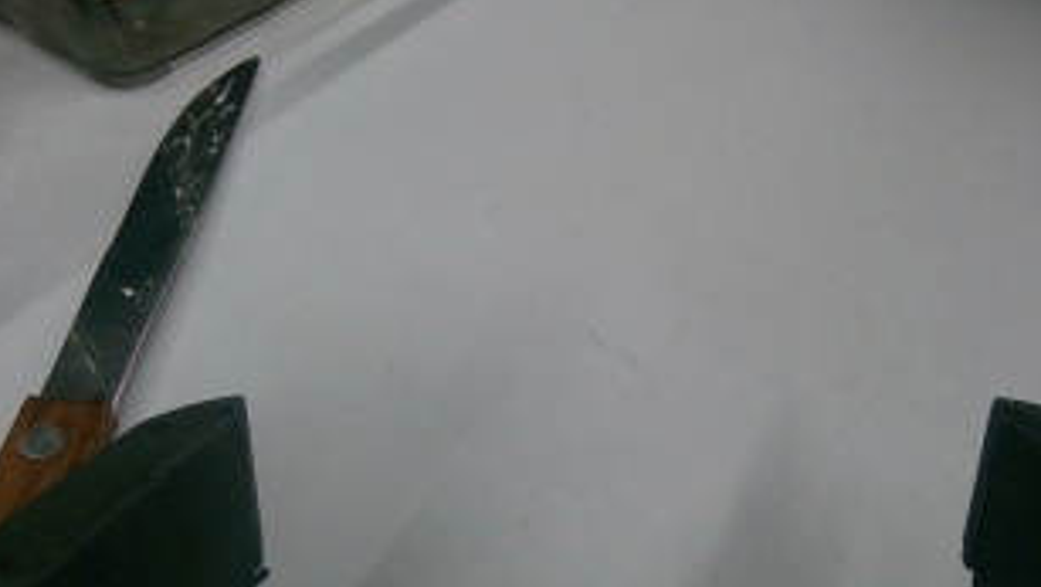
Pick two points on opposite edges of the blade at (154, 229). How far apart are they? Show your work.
True size ≈ 1.4 cm
Edge pixels: (127, 217), (186, 244)
Apparent size = √((186 − 127)² + (244 − 217)²) = 65 px
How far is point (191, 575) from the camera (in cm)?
7.5
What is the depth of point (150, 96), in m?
0.178
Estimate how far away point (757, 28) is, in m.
0.235
